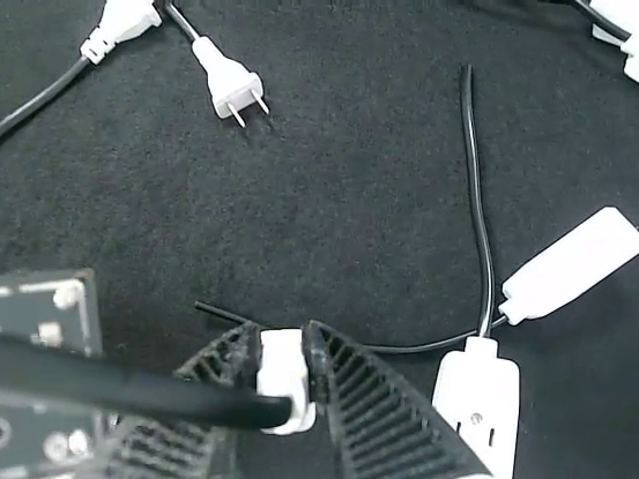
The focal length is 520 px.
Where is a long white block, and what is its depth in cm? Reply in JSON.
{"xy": [573, 264], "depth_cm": 19.8}
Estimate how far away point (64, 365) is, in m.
0.070
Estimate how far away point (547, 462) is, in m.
0.207
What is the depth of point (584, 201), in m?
0.233
